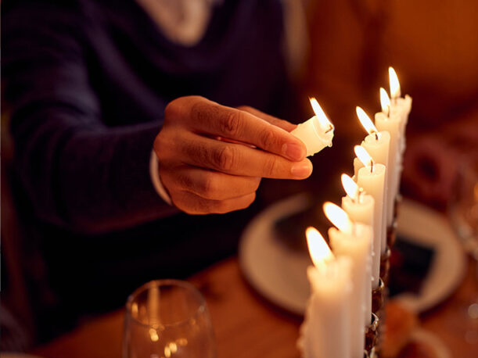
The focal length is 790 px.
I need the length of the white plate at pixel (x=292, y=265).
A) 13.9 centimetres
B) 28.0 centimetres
B)

